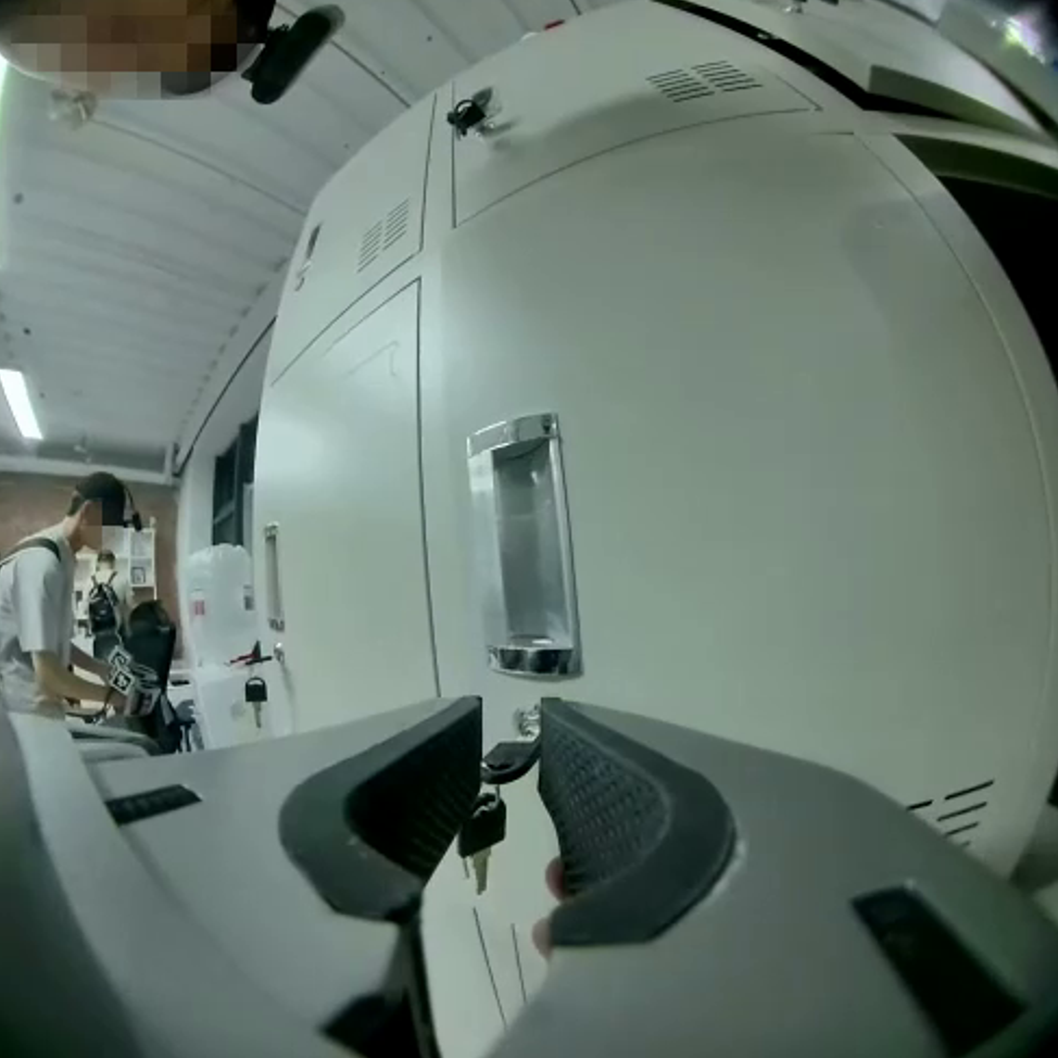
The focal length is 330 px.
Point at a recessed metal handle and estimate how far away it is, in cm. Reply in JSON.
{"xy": [526, 548], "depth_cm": 14.3}
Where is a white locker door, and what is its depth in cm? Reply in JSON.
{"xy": [746, 465], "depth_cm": 9.9}
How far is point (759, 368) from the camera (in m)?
0.094
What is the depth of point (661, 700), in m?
0.110
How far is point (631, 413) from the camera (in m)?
0.120
